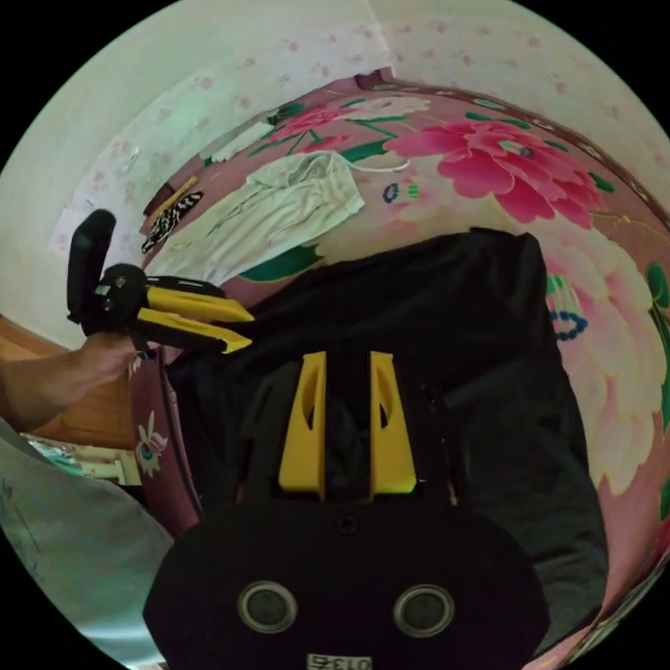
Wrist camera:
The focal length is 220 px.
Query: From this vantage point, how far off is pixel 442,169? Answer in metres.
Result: 0.365 metres
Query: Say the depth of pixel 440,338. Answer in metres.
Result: 0.225 metres
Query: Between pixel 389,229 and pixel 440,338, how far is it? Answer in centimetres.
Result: 20.4 centimetres
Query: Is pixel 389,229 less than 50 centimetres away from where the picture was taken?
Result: yes
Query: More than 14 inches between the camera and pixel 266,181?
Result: yes
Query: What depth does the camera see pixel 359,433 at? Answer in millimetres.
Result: 215 millimetres
